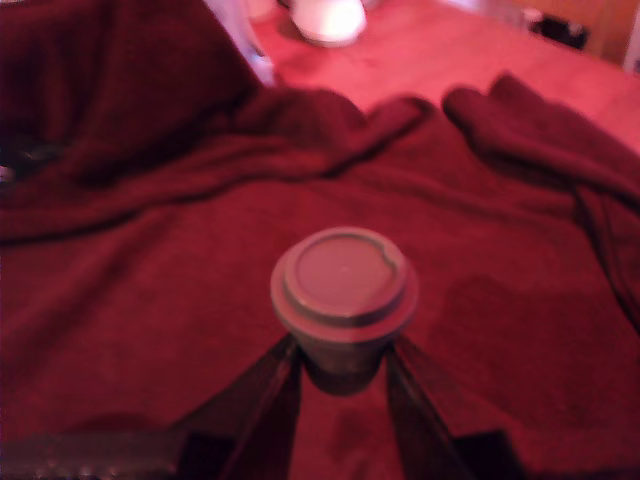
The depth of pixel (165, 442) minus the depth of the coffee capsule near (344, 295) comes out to -5 cm.
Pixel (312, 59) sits 48 cm from the camera.
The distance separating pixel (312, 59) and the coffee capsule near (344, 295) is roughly 44 cm.
